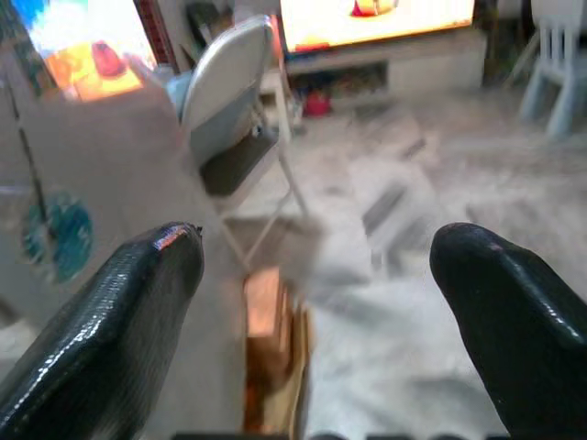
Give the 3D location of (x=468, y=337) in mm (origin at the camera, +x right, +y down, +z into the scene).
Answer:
(40, 27, 85)

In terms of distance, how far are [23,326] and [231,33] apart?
73.3cm

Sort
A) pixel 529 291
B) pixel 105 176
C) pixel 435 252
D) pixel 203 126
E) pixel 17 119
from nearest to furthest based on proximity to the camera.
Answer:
pixel 529 291, pixel 435 252, pixel 17 119, pixel 105 176, pixel 203 126

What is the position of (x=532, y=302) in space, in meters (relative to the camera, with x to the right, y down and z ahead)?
(0.042, 0.015, 0.065)

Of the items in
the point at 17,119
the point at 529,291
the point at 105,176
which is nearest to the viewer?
the point at 529,291

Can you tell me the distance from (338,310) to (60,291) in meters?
0.885

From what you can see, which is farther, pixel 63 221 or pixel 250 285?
pixel 250 285

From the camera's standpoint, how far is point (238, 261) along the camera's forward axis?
95.5 cm

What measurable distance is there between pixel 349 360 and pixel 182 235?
3.134 feet

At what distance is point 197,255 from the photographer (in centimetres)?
9.3

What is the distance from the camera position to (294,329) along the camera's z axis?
1.015 metres

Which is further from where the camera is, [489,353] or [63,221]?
[63,221]

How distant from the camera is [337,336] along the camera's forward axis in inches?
40.03

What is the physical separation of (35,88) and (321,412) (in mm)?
838

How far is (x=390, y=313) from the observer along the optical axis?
1054 millimetres

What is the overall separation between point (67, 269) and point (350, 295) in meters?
0.921

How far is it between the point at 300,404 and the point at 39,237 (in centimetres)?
77.2

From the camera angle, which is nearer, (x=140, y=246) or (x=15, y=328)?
(x=140, y=246)

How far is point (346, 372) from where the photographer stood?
93.1 centimetres

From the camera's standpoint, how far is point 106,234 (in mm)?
368

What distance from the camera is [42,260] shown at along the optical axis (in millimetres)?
276

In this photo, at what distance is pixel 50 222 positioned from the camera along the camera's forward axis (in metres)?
0.291

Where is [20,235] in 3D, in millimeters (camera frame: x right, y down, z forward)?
(-193, 11, 261)
